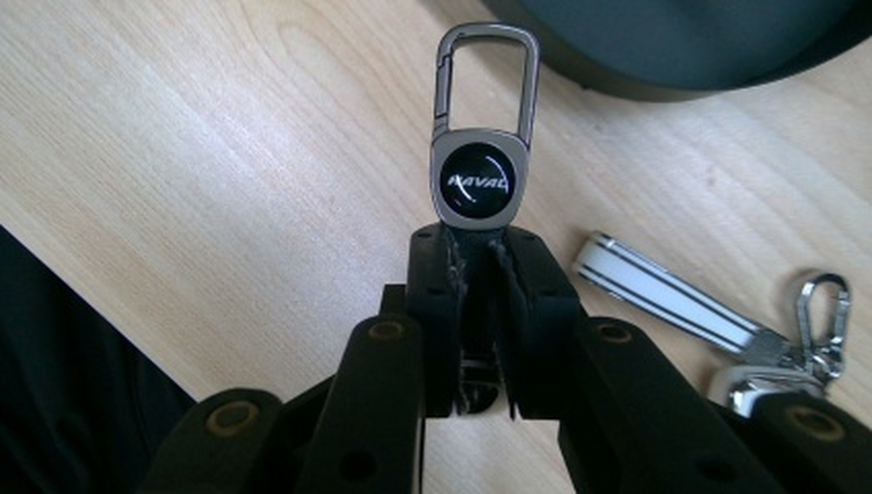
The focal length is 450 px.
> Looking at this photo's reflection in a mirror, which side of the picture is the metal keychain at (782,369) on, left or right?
left
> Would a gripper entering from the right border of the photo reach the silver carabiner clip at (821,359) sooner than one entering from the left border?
yes
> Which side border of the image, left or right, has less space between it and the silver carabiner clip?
right
